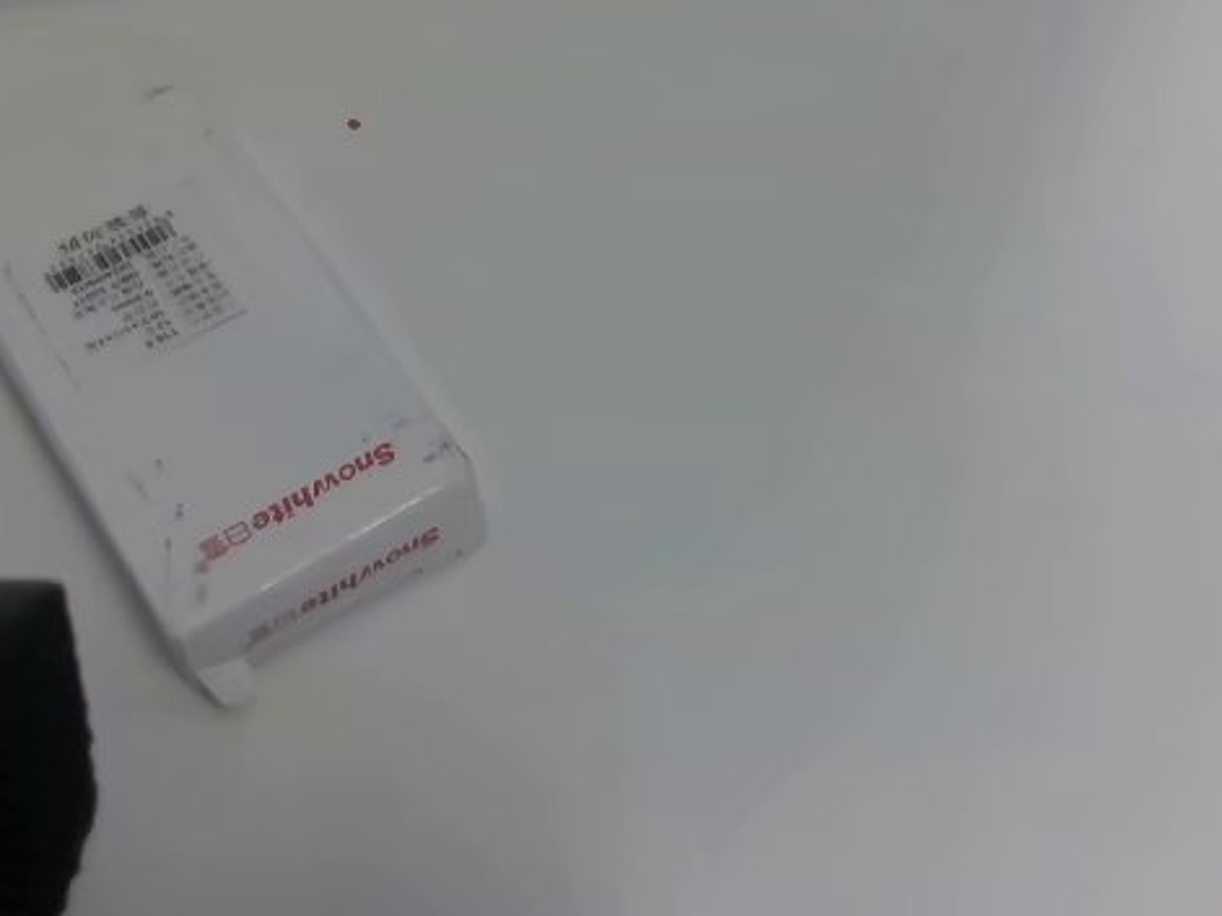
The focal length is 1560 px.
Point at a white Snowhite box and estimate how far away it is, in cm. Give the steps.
Location: (198, 385)
Edge pixels: (64, 460), (350, 291)
Size in the image = √((350 − 64)² + (460 − 291)²) = 332 px
True size ≈ 7.0 cm
Depth = focal length × true size / size in the image = 1560 × 7.0 / 332 = 32.9 cm
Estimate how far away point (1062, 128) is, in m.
0.422
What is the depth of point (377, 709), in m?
0.332
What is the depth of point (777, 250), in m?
0.400
